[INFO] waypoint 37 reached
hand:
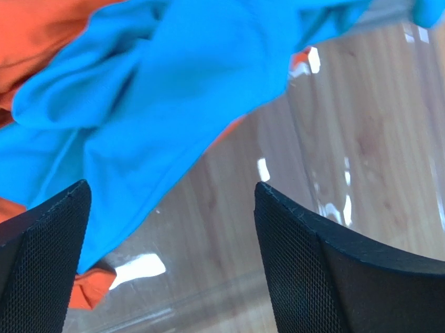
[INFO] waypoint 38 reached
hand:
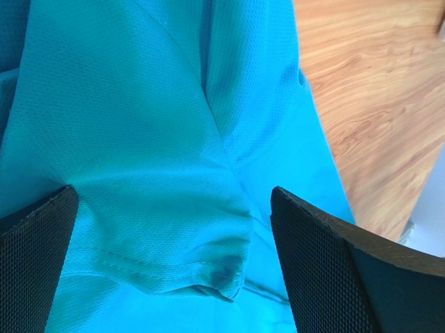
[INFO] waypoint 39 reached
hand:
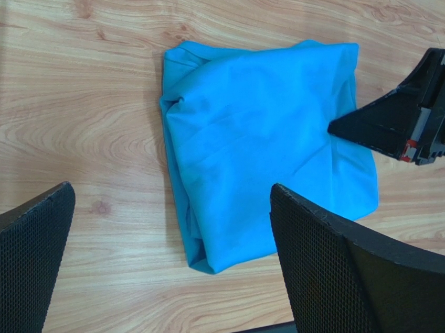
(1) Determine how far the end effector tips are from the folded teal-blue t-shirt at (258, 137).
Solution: 18.7 cm
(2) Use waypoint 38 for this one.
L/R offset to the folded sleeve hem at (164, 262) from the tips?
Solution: 0.4 cm left
